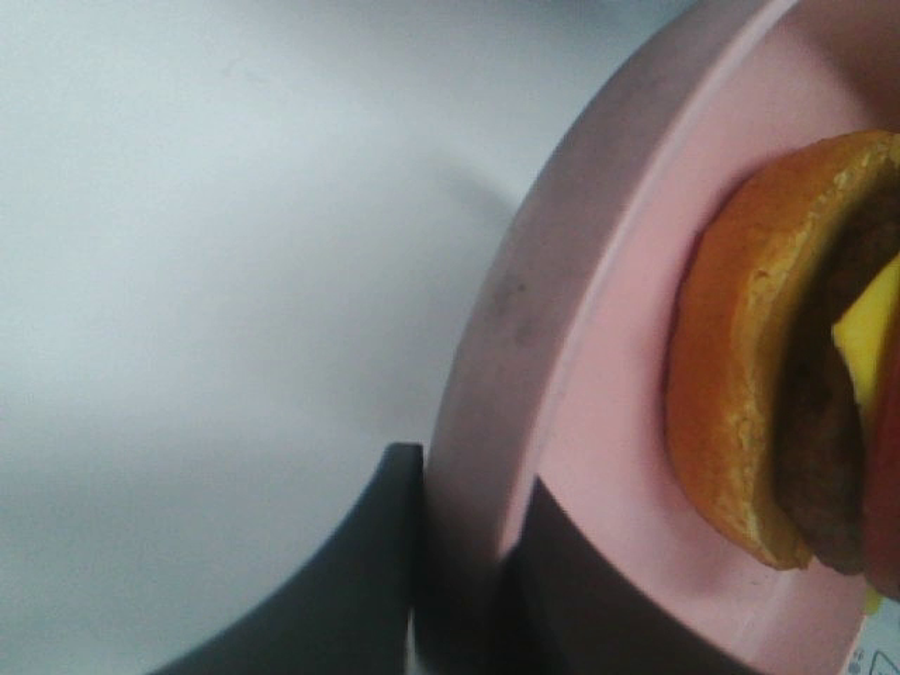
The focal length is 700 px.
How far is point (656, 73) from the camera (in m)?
0.090
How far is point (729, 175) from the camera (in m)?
0.141
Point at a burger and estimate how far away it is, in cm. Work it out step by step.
Position in the image: (782, 378)
Opposite edges: (782, 156), (782, 568)
Size in the image = 568 - 156 = 412 px
Physical size ≈ 8.2 cm
Depth = focal length × physical size / size in the image = 700 × 8.2 / 412 = 13.9 cm
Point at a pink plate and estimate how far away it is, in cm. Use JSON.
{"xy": [554, 400], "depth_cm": 7.8}
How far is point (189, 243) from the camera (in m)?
0.204
